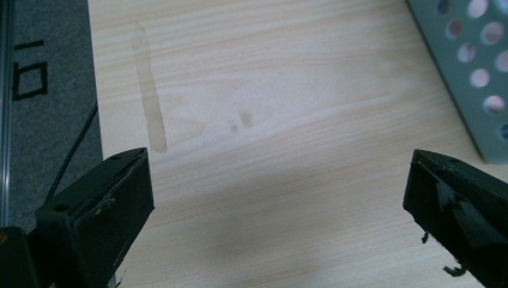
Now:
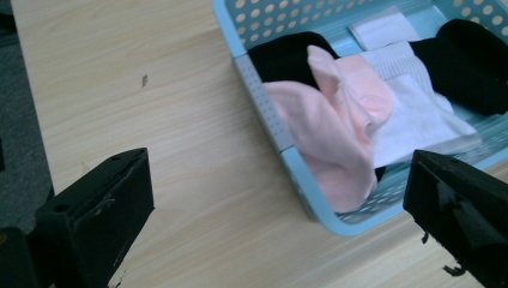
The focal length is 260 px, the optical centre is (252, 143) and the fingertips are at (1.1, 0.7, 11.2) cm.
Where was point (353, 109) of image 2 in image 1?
out of view
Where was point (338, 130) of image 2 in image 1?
out of view
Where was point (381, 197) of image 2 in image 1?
out of view
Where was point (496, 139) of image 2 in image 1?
out of view
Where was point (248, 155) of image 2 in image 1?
[384, 48]
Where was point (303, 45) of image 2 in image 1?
out of view
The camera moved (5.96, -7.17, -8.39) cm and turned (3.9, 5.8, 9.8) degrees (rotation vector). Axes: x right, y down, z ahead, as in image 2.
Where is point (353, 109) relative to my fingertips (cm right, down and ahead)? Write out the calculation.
Match in image 1: out of view, so can't triangulate
Depth: about 22.8 cm
Right of the camera = (x - centre x) * depth / focal length = (353 - 252) * 22.8 / 260 = 8.9 cm
Down from the camera = (y - centre y) * depth / focal length = (109 - 143) * 22.8 / 260 = -3.0 cm
From the fingertips = (right, down, depth) - fingertips = (8.9, -3.0, 22.8) - (1.1, 0.7, 11.2) = (7.8, -3.7, 11.6) cm
Between the fingers? no
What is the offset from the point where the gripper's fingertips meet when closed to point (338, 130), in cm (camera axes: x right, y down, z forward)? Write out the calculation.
Match in image 1: out of view, so can't triangulate
Depth: about 19.3 cm
Right of the camera = (x - centre x) * depth / focal length = (338 - 252) * 19.3 / 260 = 6.4 cm
Down from the camera = (y - centre y) * depth / focal length = (130 - 143) * 19.3 / 260 = -1.0 cm
From the fingertips = (right, down, depth) - fingertips = (6.4, -1.0, 19.3) - (1.1, 0.7, 11.2) = (5.3, -1.7, 8.1) cm
Between the fingers? no
